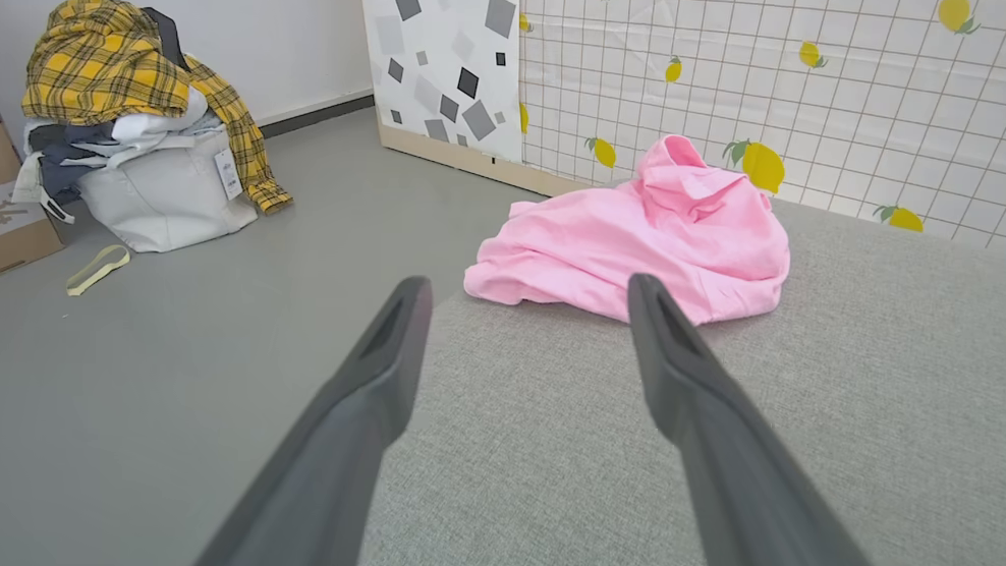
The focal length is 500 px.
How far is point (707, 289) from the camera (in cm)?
31.4
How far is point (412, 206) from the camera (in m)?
1.285
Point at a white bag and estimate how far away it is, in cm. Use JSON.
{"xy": [165, 202], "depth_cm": 105.6}
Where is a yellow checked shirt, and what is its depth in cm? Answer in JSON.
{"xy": [105, 61], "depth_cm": 90.9}
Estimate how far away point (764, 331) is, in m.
0.322
